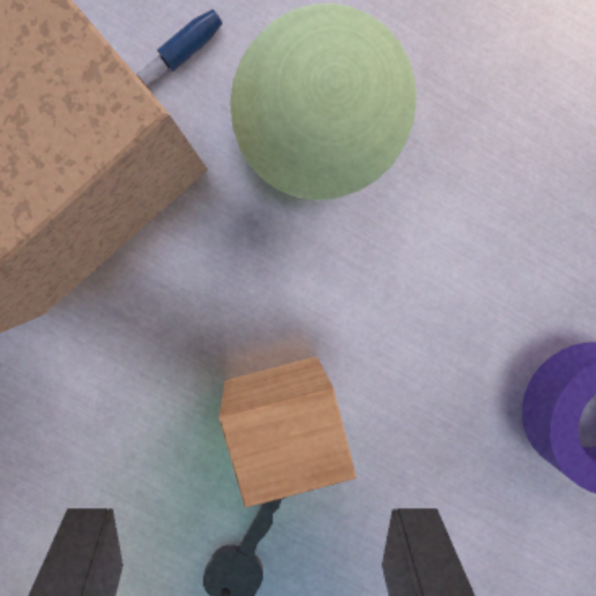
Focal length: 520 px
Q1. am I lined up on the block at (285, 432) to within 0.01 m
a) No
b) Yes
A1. a

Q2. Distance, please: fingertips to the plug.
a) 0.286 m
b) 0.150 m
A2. b

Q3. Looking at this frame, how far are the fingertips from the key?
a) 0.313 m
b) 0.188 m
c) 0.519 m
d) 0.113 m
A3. d

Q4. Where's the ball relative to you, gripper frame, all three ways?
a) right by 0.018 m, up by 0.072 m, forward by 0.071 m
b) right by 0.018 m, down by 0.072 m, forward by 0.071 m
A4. a

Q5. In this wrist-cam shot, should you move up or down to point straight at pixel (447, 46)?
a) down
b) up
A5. b

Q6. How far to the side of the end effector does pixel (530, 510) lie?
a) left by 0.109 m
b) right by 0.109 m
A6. b

